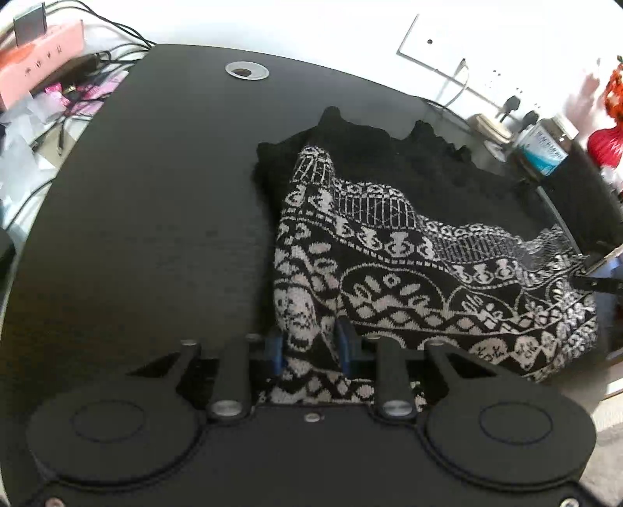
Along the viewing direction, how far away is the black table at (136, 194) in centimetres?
18 centimeters.

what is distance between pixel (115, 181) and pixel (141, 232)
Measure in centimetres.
6 centimeters.

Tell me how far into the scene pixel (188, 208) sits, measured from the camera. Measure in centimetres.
19 centimeters.

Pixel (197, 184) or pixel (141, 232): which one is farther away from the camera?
Pixel (197, 184).

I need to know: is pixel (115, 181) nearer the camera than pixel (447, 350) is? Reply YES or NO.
NO.

